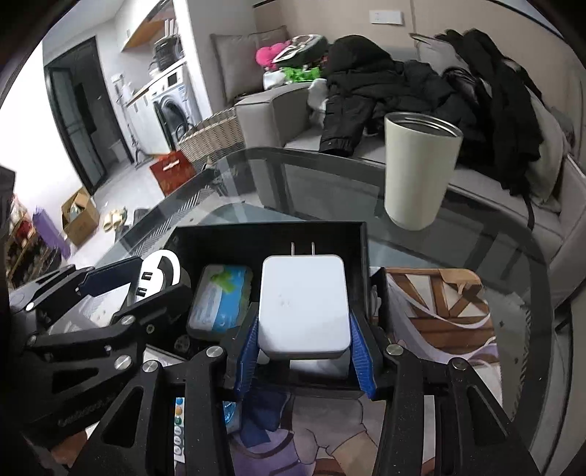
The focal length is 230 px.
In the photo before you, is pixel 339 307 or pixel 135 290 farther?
pixel 135 290

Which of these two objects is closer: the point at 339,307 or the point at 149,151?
the point at 339,307

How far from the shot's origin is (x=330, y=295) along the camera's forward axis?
0.369 ft

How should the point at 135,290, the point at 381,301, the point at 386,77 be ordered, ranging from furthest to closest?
the point at 386,77
the point at 381,301
the point at 135,290

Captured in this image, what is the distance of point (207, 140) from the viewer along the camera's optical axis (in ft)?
2.95

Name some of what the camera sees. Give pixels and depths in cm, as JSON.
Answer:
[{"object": "white plug charger", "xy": [303, 304], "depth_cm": 11.0}, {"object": "blue-green packet", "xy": [220, 300], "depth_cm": 19.1}, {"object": "black open box", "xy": [270, 230], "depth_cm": 17.6}, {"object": "cream tumbler", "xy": [417, 168], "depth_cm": 18.9}]

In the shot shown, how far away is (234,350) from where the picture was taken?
0.259 ft

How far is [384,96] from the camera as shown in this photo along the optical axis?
0.59 m

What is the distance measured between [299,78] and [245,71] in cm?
40.3

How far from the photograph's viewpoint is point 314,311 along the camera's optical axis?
0.11 meters

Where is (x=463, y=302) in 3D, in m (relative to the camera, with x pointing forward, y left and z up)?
(0.182, -0.162, -0.049)

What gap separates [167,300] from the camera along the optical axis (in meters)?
0.11

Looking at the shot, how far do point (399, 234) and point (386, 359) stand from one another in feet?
0.70

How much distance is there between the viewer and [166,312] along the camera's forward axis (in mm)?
105

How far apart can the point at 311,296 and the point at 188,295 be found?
76mm

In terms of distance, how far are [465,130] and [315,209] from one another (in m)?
0.51

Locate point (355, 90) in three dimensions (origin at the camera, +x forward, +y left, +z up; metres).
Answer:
(0.655, -0.192, 0.608)

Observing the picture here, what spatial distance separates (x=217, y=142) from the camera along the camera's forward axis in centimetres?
91.6
